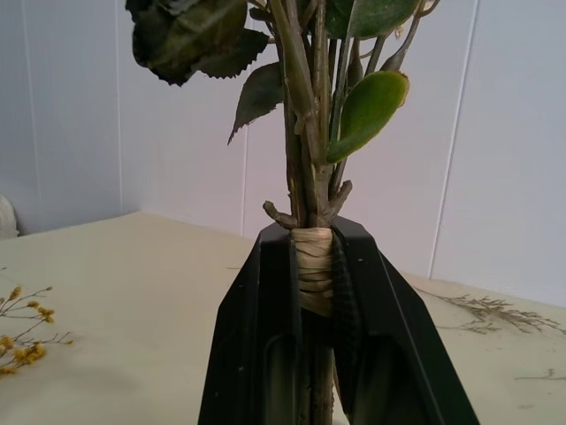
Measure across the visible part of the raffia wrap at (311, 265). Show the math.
True size ≈ 1.9 cm
Opposite edges: (311, 227), (312, 311)
Size in the image = √((312 − 311)² + (311 − 227)²) = 84 px
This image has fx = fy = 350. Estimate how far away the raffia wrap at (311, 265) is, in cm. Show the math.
Distance from the camera = focal length × true size / size in the image = 350 × 1.9 / 84 = 7.9 cm
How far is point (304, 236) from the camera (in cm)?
8.2
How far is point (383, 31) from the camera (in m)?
0.081
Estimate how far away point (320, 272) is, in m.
0.081
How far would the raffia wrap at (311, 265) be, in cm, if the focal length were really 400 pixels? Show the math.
Distance from the camera = focal length × true size / size in the image = 400 × 1.9 / 84 = 9.0 cm
